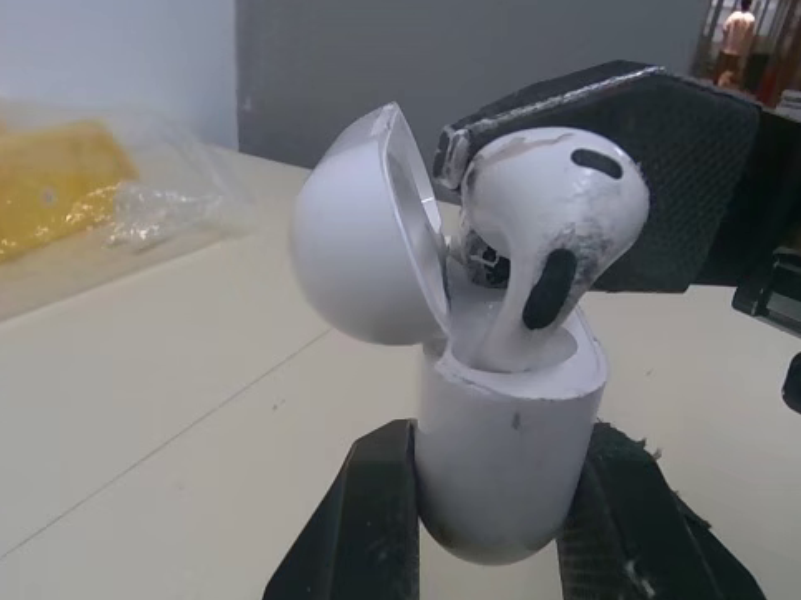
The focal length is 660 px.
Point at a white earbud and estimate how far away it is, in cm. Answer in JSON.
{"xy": [554, 198], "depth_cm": 6.3}
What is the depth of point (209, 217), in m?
0.49
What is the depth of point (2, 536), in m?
0.24
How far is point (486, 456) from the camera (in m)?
0.07
